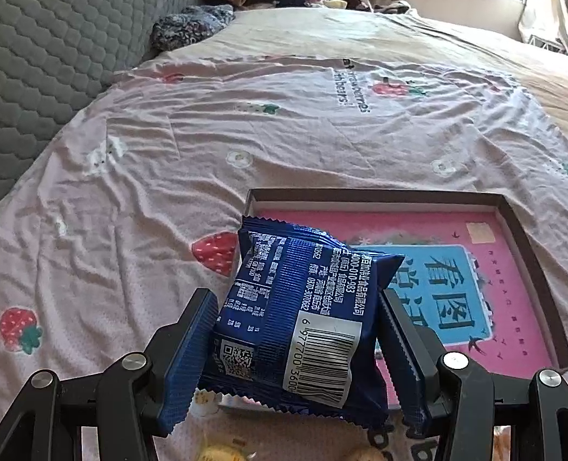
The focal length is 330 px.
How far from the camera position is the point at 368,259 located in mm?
119

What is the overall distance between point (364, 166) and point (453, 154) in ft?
0.466

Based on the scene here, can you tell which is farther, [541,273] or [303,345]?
[541,273]

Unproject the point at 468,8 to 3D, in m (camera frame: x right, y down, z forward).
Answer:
(1.455, -1.744, 1.919)

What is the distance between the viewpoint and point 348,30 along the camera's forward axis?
97.2 cm

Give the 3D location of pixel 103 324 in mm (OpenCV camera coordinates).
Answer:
(-175, 93, 282)

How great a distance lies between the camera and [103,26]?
0.682 m

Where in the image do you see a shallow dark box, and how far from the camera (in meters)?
(537, 266), 0.273 meters

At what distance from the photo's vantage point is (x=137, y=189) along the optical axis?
405 millimetres

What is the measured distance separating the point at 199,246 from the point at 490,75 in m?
0.794

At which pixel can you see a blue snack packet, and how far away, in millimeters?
(304, 320), 108 millimeters

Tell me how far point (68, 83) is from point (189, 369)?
79.1 cm

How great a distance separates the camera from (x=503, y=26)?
1.956m

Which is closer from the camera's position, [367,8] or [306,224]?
[306,224]

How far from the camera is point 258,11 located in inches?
48.67

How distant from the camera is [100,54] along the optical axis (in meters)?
0.694

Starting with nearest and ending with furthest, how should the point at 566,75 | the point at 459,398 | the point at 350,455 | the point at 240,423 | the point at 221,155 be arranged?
the point at 459,398 < the point at 350,455 < the point at 240,423 < the point at 221,155 < the point at 566,75

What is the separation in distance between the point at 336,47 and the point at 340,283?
879 millimetres

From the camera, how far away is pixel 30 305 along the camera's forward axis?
0.936 feet
